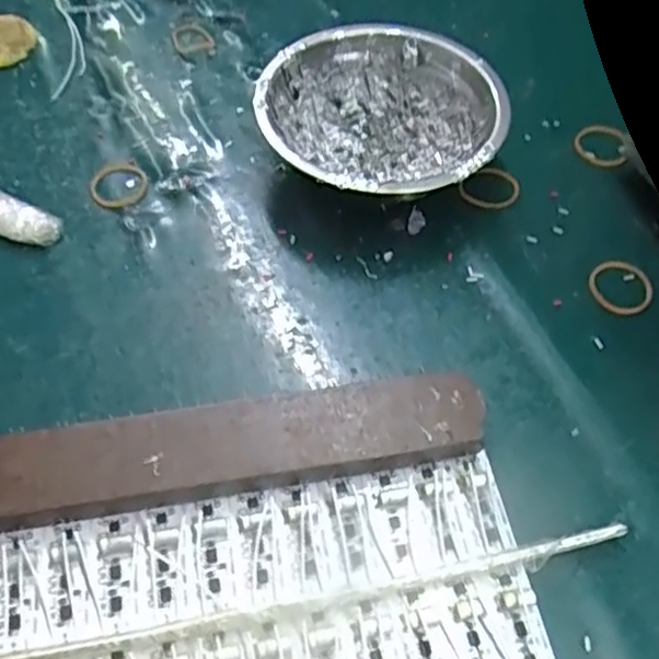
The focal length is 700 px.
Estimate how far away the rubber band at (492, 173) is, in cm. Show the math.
Opposite edges: (458, 188), (520, 188)
Physical size ≈ 3.3 cm
Apparent size = 520 − 458 = 62 px
Distance = focal length × physical size / apparent size = 700 × 3.3 / 62 = 37.3 cm
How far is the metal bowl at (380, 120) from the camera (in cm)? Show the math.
Opposite edges: (253, 110), (511, 110)
Physical size ≈ 13.5 cm
Apparent size = 511 − 253 = 258 px
Distance = focal length × physical size / apparent size = 700 × 13.5 / 258 = 36.6 cm
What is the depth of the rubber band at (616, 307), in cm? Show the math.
Opposite edges: (588, 288), (653, 288)
Physical size ≈ 3.1 cm
Apparent size = 653 − 588 = 65 px
Distance = focal length × physical size / apparent size = 700 × 3.1 / 65 = 33.4 cm
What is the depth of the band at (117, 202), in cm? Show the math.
Opposite edges: (89, 186), (148, 185)
Physical size ≈ 3.1 cm
Apparent size = √((148 − 89)² + (186 − 185)²) = 59 px
Distance = focal length × physical size / apparent size = 700 × 3.1 / 59 = 36.8 cm
